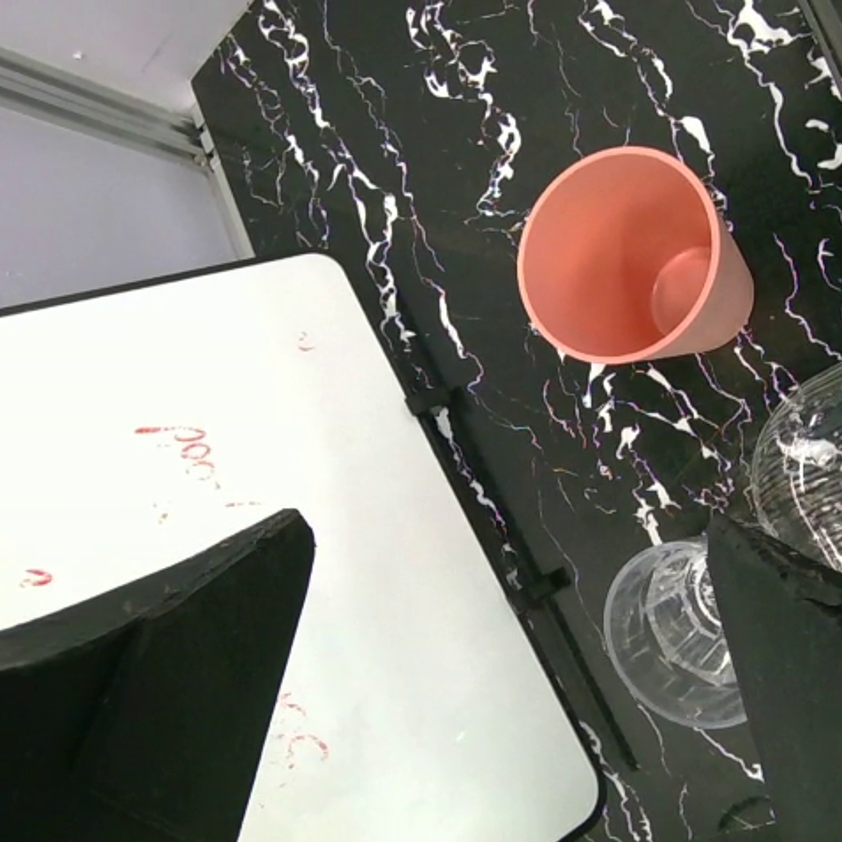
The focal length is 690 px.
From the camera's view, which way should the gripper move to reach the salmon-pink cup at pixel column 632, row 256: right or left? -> right
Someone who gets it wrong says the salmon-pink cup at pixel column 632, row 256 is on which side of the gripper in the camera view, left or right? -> left
